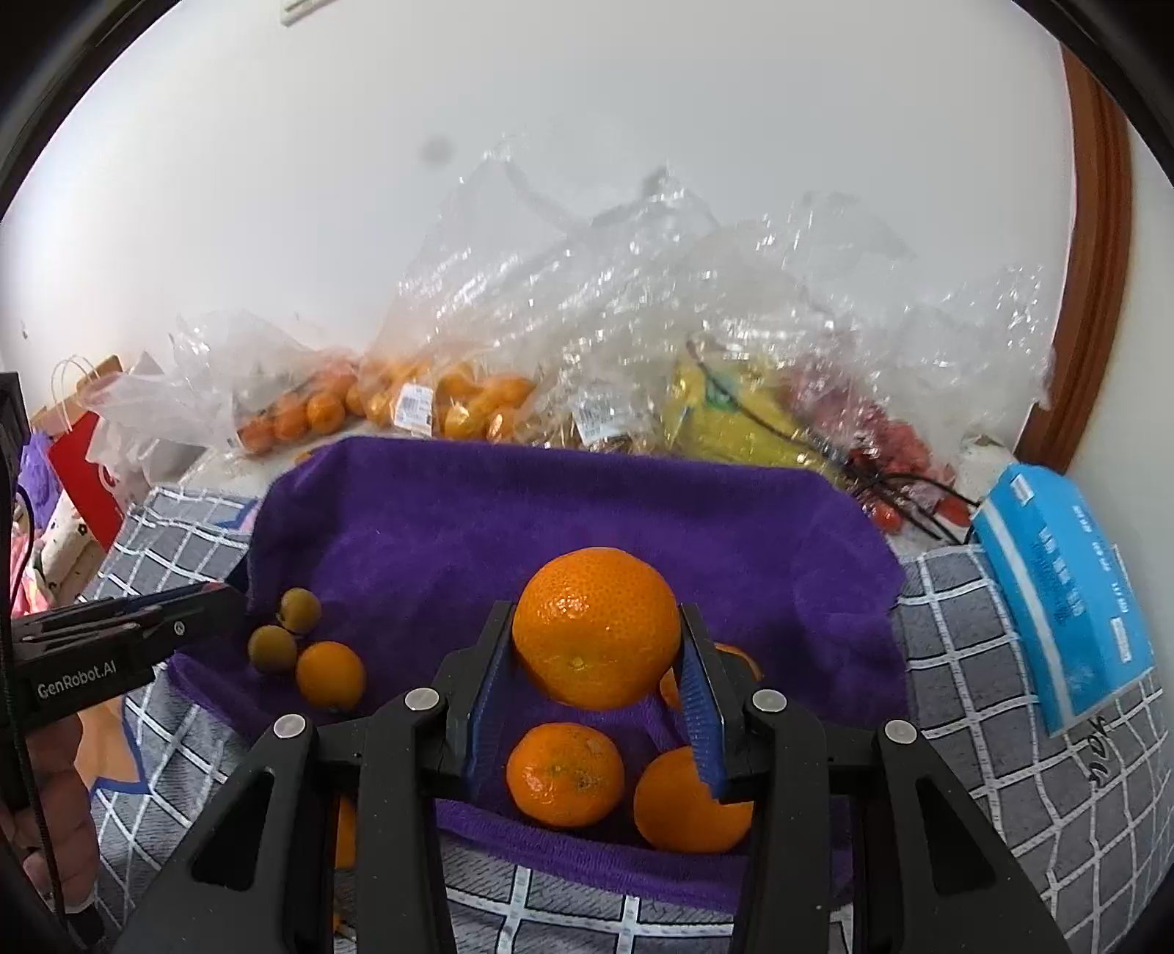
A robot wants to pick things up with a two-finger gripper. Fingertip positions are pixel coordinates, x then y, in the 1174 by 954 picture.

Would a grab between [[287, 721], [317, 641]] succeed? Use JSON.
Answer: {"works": false, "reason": "slips"}

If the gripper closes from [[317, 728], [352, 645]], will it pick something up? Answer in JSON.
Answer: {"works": true}

